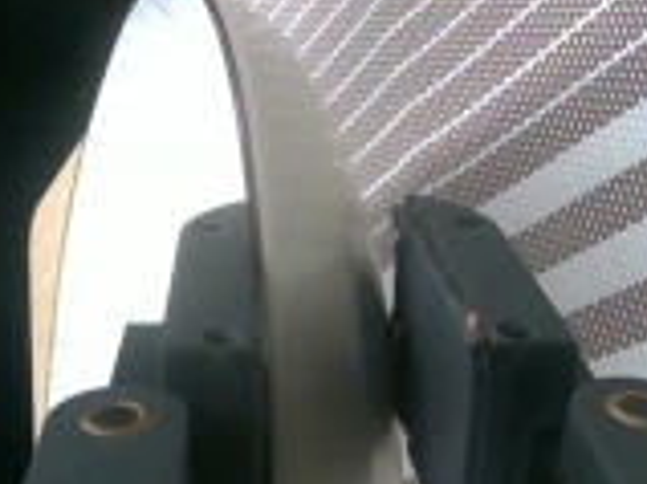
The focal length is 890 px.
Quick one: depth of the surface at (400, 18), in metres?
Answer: 0.26 metres
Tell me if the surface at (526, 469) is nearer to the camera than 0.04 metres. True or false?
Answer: False
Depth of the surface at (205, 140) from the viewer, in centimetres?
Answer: 20 centimetres
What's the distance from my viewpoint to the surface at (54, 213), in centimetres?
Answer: 55 centimetres
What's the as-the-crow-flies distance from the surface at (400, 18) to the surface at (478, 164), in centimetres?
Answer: 6 centimetres
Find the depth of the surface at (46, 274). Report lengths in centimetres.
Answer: 55 centimetres
